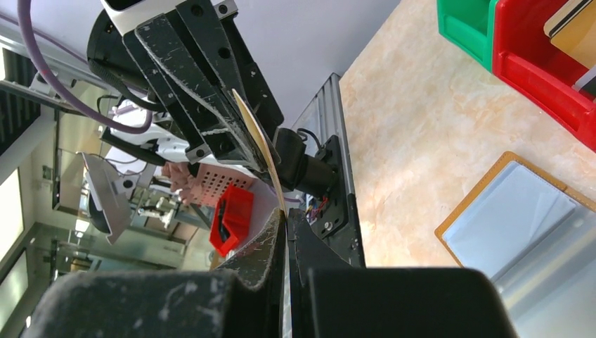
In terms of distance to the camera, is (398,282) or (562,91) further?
(562,91)

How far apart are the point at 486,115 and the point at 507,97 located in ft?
0.077

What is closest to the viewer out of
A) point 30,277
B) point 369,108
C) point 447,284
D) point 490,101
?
point 447,284

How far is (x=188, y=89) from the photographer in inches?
7.10

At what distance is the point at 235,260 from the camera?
0.082m

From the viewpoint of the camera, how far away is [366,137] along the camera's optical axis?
494mm

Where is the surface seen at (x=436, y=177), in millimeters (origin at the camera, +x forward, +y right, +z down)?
(336, 154, 7)

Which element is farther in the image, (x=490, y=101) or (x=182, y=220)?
(x=182, y=220)

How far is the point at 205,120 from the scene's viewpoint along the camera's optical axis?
0.668ft

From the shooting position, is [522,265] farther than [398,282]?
Yes

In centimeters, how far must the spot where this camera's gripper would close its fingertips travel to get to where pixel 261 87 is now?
11.6

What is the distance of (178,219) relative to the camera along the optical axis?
11.204 feet

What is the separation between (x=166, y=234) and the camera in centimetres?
413.3

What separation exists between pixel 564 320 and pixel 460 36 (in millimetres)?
281

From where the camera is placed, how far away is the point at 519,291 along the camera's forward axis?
0.725 feet

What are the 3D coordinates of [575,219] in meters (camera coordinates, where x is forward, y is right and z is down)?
(0.205, 0.189, 0.033)

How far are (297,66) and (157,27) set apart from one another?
0.557 m

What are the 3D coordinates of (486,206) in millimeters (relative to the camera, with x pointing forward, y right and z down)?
(262, 163, 31)

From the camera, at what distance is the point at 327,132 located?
24.82 inches

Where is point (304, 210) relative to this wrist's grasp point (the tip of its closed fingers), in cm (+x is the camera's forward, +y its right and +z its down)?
(44.6, 1.7, 5.7)

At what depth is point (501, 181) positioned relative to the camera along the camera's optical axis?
0.258m

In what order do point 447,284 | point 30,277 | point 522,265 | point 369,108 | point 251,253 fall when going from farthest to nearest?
point 30,277
point 369,108
point 522,265
point 251,253
point 447,284

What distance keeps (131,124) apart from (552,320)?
1.669 ft

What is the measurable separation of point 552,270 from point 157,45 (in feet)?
0.978

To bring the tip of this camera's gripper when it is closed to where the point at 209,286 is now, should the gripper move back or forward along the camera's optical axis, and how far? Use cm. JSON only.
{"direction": "back", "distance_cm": 11.6}

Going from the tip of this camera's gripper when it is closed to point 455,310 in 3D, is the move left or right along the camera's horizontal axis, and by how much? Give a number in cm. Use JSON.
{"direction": "right", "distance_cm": 2.0}
